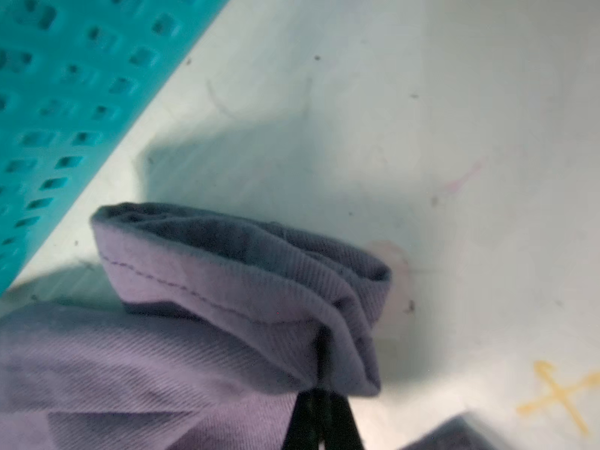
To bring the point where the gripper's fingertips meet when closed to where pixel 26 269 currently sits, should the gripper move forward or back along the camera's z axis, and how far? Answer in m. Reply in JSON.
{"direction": "forward", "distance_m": 0.039}

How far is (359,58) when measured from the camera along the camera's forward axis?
77mm

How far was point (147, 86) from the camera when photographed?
0.090 metres

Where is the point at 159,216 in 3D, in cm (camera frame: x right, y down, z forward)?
(-5.0, -0.3, 9.6)

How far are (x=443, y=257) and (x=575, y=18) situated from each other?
6.6 centimetres

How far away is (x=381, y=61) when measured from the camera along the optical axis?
0.075 meters

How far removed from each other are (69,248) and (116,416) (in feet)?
0.233

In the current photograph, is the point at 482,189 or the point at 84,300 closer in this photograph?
the point at 482,189

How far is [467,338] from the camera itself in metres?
0.078

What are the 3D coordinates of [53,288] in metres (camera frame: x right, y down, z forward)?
(-0.118, 0.029, 0.129)

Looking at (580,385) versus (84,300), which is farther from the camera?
(84,300)

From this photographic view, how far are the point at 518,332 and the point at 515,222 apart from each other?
33 millimetres

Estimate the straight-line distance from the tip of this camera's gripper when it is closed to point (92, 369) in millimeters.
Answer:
85

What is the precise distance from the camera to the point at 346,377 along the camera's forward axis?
0.080 meters

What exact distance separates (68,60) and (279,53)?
0.178 ft

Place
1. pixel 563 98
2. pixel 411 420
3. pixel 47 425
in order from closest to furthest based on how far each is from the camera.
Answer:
pixel 563 98, pixel 411 420, pixel 47 425

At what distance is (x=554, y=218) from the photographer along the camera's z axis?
6.8cm

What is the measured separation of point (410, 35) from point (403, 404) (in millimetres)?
112

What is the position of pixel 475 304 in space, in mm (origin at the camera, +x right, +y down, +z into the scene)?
(56, 24, 76)

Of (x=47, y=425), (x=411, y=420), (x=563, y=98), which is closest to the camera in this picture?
(x=563, y=98)

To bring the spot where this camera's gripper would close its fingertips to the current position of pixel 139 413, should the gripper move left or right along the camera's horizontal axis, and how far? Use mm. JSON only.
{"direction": "left", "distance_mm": 68}

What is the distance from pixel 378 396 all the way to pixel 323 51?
4.31 inches

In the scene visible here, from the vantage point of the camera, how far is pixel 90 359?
0.101m

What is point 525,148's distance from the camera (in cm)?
6.8

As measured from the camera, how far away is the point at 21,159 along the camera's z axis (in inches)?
3.05

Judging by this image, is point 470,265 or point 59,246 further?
point 59,246

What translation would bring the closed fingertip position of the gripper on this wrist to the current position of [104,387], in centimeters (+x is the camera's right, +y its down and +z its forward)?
(-8.0, 0.6, 0.8)
